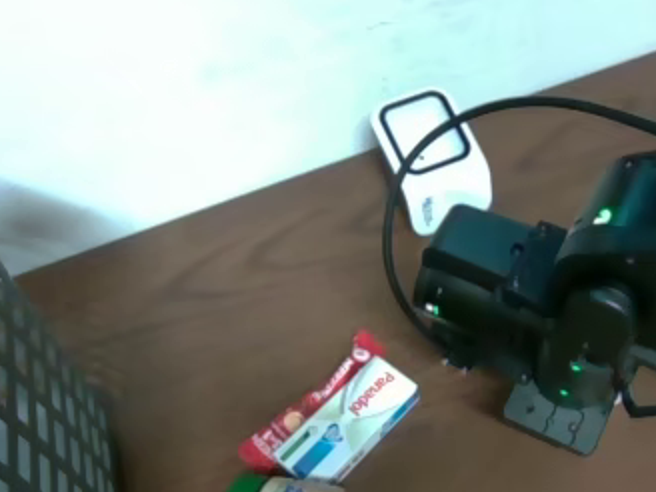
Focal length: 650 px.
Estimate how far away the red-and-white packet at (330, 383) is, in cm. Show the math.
True span ~ 15.4 cm
Edges: (249, 465), (375, 339)
Span in the image = sqrt((375 - 249)**2 + (465 - 339)**2) = 178 px
Depth = focal length * true span / span in the image = 650 * 15.4 / 178 = 56.2 cm
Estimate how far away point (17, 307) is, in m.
0.407
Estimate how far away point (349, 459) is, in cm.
52.2
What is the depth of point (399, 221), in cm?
68.2
